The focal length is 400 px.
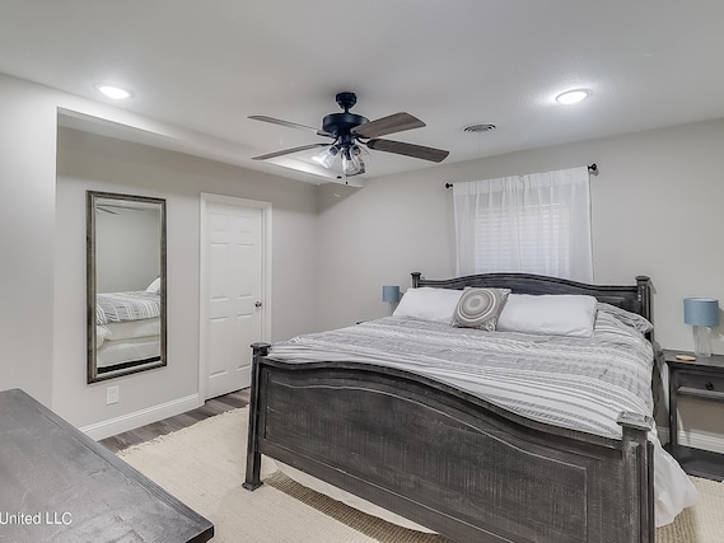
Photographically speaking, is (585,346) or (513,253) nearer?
(585,346)

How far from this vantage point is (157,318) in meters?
3.59

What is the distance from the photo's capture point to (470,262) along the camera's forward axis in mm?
4000

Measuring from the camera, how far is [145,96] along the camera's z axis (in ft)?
8.63

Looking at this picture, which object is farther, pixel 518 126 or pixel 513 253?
pixel 513 253

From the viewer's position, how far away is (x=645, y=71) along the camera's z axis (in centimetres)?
222

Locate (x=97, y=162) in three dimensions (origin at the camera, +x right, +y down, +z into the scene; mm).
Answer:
(-2037, -843, 3152)

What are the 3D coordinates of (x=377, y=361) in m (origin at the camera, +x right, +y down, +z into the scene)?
(0.08, 0.46, 2.05)

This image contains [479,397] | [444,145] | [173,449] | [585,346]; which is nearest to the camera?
[479,397]

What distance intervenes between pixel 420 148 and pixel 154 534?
2.22 meters

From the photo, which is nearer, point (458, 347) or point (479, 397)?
point (479, 397)

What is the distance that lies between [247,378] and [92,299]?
5.97 ft

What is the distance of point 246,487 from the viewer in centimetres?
246

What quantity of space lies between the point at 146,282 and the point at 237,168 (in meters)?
1.47

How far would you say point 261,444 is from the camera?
243cm

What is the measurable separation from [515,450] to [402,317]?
2219 millimetres

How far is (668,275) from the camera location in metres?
3.11

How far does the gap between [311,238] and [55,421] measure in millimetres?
4022

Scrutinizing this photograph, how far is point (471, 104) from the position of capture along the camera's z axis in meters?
2.71

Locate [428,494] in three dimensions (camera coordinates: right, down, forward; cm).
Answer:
(29, 96, 175)

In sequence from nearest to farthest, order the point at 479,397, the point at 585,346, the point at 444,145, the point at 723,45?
1. the point at 479,397
2. the point at 723,45
3. the point at 585,346
4. the point at 444,145

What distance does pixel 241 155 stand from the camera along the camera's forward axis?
12.2 ft

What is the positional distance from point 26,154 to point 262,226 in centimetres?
233
